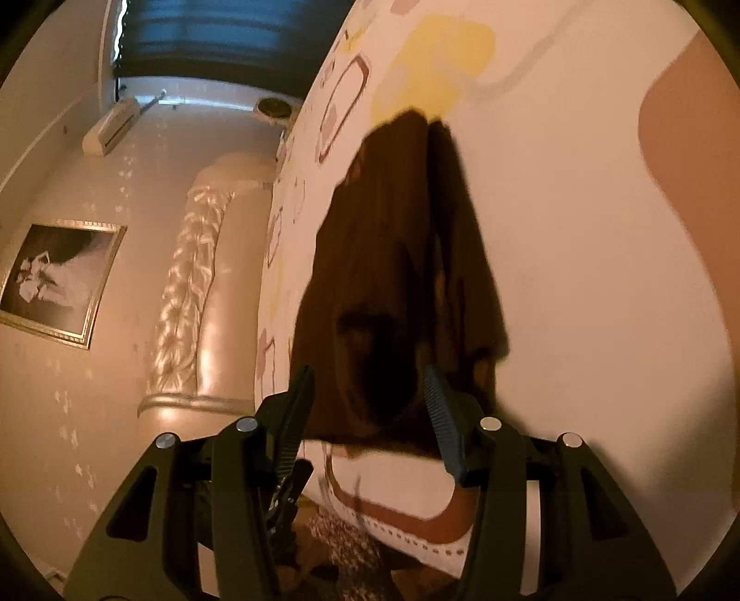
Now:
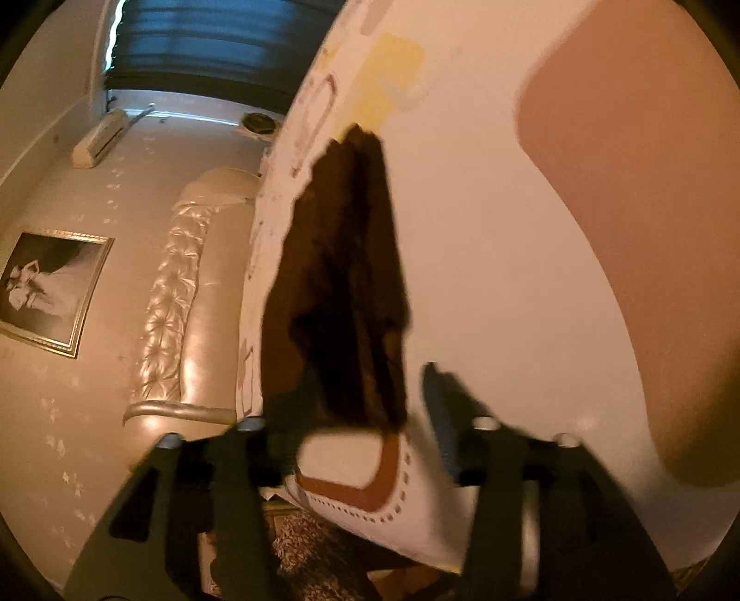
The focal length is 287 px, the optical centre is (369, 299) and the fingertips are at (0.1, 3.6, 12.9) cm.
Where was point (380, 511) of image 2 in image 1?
[447, 544]
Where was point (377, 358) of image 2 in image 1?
[462, 386]
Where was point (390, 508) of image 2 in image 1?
[460, 543]
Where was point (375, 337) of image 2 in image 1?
[465, 364]
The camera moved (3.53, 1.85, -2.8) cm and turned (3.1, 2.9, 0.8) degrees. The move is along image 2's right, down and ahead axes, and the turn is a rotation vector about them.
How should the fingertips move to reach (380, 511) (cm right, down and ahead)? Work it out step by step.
Match in image 1: (447, 544)
Lens distortion: too large to triangulate
Depth by eye ≈ 13.8 cm
Right of the camera ≈ 0.7 cm
Down from the camera ≈ 12.9 cm
From the fingertips = (right, down, depth) - fingertips = (0.7, 12.9, 13.8) - (0.1, 3.6, 12.9) = (0.6, 9.3, 0.9) cm
Between the fingers? no
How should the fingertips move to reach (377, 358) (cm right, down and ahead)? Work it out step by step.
Match in image 1: (462, 386)
Lens distortion: too large to triangulate
Depth by eye ≈ 15.5 cm
Right of the camera = (x - centre x) * depth / focal length = (377 - 369) * 15.5 / 287 = 0.4 cm
Down from the camera = (y - centre y) * depth / focal length = (358 - 299) * 15.5 / 287 = 3.2 cm
From the fingertips = (right, down, depth) - fingertips = (0.4, 3.2, 15.5) - (0.1, 3.6, 12.9) = (0.3, -0.4, 2.6) cm
Between the fingers? no
